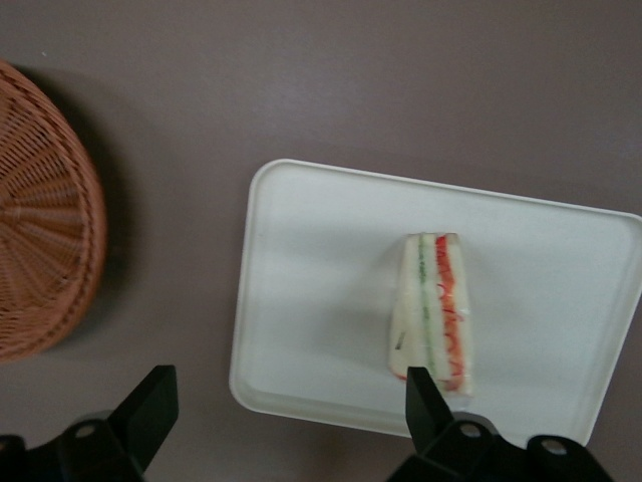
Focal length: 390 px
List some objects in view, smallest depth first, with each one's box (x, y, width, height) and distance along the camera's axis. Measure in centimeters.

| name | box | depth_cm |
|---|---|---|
| white rectangular tray | [230, 160, 412, 285] | 37.3 |
| brown wicker basket | [0, 60, 106, 302] | 37.8 |

